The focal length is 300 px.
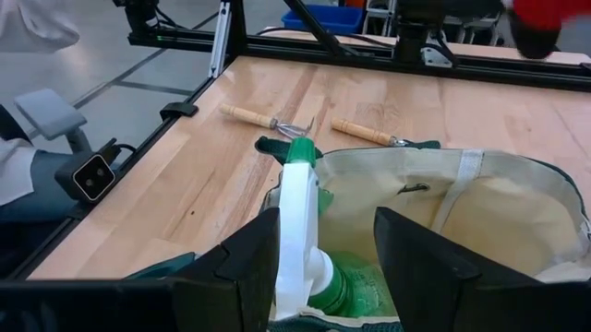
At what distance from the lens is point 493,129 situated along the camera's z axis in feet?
1.50

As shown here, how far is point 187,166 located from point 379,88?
0.36 metres

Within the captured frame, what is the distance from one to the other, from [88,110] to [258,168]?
2151mm

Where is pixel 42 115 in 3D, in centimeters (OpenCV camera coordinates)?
(-63.6, -13.1, 73.7)

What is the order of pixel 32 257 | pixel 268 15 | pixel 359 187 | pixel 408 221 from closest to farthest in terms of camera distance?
pixel 408 221, pixel 359 187, pixel 32 257, pixel 268 15

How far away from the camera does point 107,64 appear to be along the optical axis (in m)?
2.55

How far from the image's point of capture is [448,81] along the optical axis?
569mm

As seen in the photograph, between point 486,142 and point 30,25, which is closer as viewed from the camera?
point 486,142

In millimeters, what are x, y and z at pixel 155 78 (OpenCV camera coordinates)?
(-1116, -705, 2341)

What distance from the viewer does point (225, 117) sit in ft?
1.61

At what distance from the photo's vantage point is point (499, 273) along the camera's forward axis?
0.06 metres

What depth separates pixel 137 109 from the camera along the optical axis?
6.601 ft

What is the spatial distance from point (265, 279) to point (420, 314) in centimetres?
4.1

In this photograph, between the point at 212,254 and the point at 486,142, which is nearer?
the point at 212,254

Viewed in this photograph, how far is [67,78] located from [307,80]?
261.3 centimetres

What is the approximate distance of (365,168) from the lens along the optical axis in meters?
0.20

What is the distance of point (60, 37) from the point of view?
24.01 inches

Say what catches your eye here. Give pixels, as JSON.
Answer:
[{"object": "green spray bottle", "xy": [300, 234]}]
